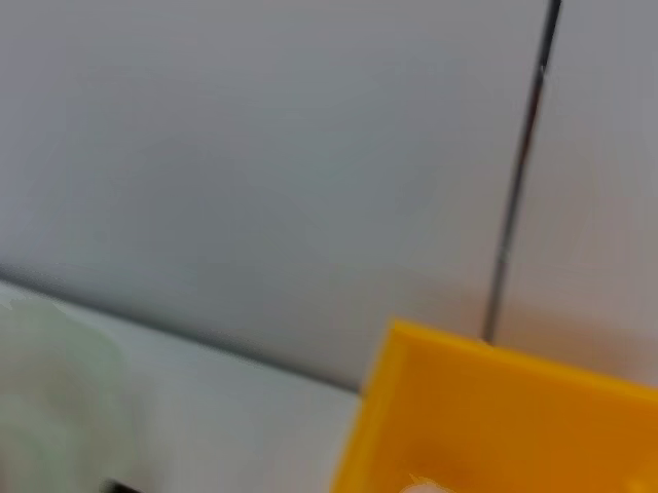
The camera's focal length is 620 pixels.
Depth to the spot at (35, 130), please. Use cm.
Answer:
~39.3 cm
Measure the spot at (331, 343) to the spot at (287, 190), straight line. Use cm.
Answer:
~12.1 cm
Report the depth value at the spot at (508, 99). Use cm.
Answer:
~27.2 cm
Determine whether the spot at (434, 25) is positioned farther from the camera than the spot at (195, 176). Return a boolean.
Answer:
false
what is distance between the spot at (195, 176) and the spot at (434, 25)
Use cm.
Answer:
~16.9 cm
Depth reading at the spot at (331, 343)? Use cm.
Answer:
~41.7 cm
